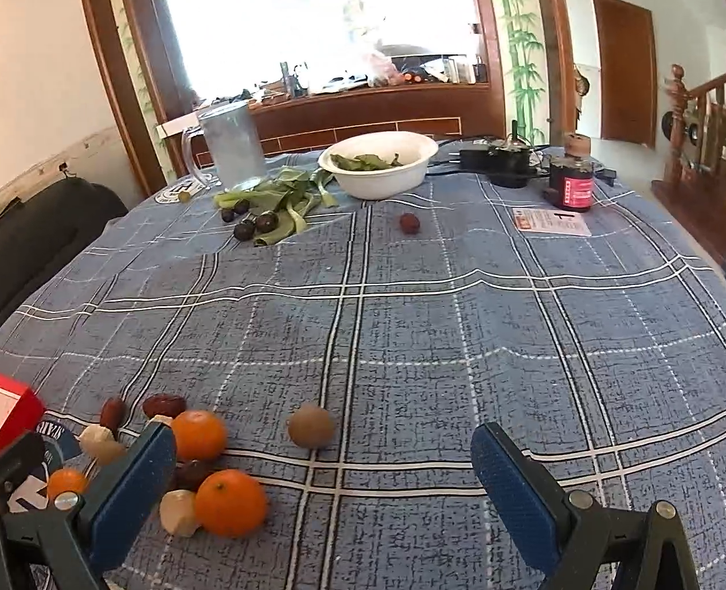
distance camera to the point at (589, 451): 145 millimeters
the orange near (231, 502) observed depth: 124 millimeters
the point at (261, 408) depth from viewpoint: 198 millimeters
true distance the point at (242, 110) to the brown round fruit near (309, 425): 459 millimeters
